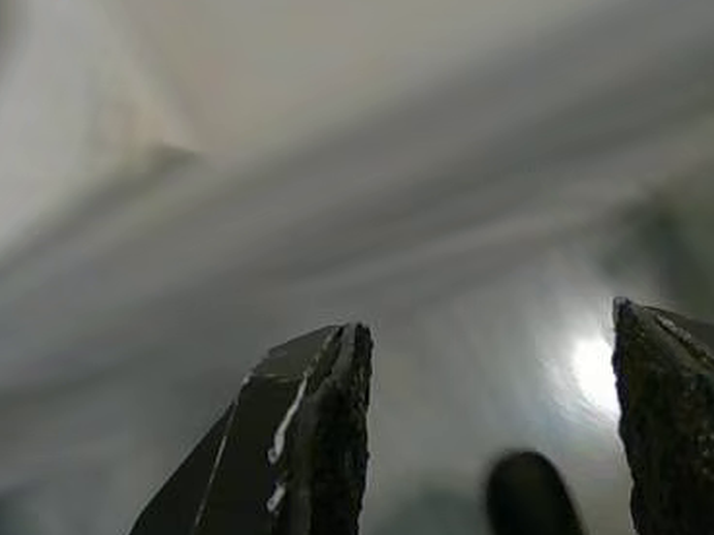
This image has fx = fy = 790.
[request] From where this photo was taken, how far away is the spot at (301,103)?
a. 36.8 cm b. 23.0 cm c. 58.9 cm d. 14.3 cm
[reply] b
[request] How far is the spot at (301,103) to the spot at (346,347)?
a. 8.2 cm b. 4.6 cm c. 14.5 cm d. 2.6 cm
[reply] c
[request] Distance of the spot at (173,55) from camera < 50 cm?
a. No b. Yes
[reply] b
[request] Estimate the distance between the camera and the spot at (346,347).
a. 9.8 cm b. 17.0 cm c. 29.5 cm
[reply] a
